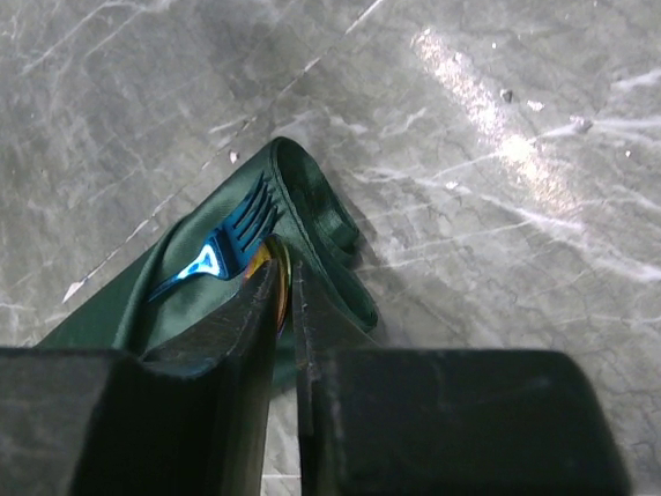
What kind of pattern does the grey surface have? It has a marble-like pattern with pale, whitish veins.
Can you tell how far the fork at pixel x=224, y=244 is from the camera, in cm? 18.9 cm
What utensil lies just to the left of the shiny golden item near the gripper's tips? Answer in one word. Fork
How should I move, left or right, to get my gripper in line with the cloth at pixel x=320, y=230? right
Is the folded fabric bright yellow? No, it's dark green.
